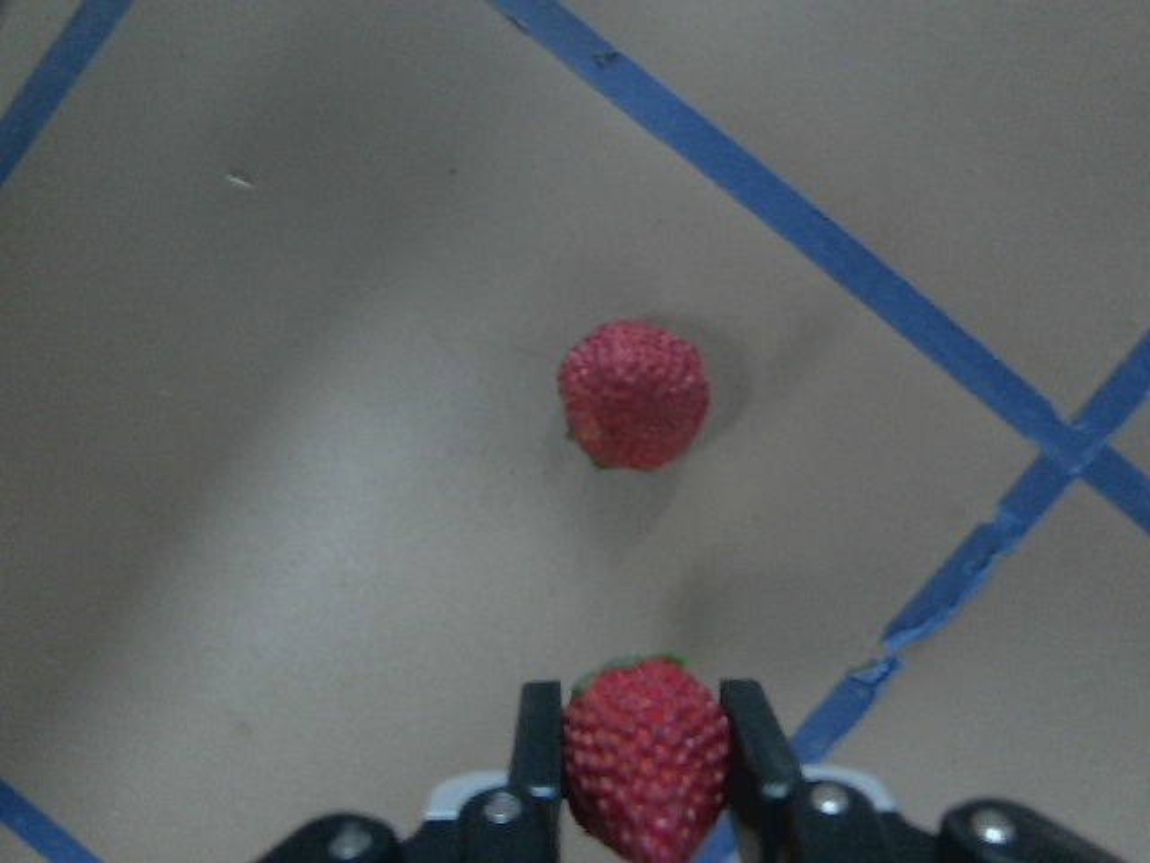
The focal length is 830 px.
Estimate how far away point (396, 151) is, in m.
0.195
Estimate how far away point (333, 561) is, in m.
0.200
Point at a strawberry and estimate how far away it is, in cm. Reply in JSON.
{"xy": [633, 382], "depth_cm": 16.6}
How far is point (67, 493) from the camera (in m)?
0.202
